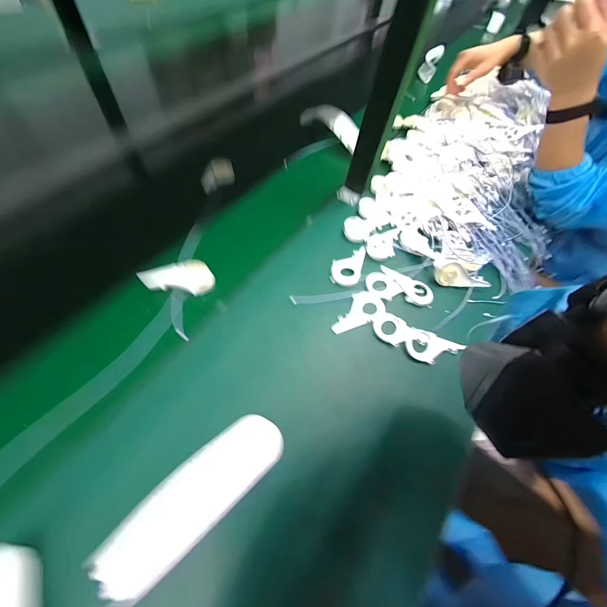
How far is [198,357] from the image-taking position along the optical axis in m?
0.442

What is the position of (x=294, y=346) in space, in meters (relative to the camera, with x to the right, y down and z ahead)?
(-0.016, 0.076, 0.498)

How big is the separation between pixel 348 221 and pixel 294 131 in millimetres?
574

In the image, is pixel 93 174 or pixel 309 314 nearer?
pixel 309 314

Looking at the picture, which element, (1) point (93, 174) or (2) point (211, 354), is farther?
(1) point (93, 174)

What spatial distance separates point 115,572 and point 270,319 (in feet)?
1.130

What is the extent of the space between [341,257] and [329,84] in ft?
2.160

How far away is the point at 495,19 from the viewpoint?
1319mm

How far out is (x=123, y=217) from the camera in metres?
0.690

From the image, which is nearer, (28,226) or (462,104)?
(28,226)

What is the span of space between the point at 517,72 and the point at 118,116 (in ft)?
3.814

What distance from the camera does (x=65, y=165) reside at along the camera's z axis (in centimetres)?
58.4

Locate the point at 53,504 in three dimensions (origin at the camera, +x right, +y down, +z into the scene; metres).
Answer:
(-0.270, 0.217, 0.302)

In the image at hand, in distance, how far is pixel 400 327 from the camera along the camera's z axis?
1.418 ft

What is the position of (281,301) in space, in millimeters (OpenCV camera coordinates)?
(-39, -4, 500)

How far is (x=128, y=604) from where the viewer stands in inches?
9.73

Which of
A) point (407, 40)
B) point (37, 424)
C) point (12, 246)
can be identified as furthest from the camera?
point (12, 246)

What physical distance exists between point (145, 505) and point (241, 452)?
94mm

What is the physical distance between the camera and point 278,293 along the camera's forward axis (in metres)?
0.500

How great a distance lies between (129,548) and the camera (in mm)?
250

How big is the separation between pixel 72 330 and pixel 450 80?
1.046m

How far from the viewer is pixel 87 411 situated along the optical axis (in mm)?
352

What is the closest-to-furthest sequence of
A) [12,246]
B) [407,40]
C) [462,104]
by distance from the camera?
1. [407,40]
2. [12,246]
3. [462,104]
